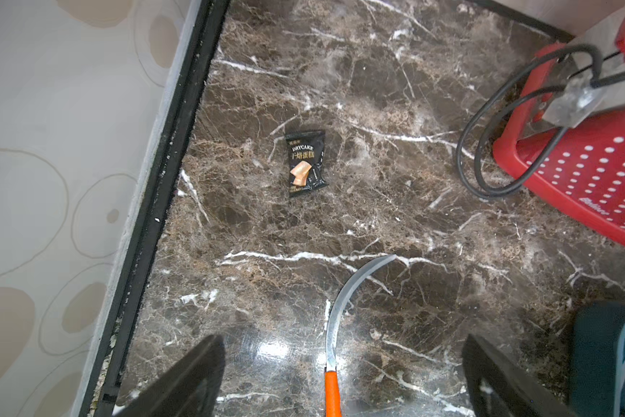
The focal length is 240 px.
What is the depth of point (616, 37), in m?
0.224
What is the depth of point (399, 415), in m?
0.334
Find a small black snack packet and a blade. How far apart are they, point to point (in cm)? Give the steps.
Small black snack packet: pixel (307, 143), depth ≈ 30.9 cm
Blade: pixel (376, 263), depth ≈ 33.6 cm
Gap across the image ≈ 17.5 cm
Depth gap = 33.6 - 30.9 = 2.7 cm
Distance = sqrt(gap across the image^2 + depth gap^2) = sqrt(17.5^2 + 2.7^2) = 17.7 cm
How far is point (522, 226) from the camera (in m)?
0.364
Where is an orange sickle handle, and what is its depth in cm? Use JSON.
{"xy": [333, 414], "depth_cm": 31.1}
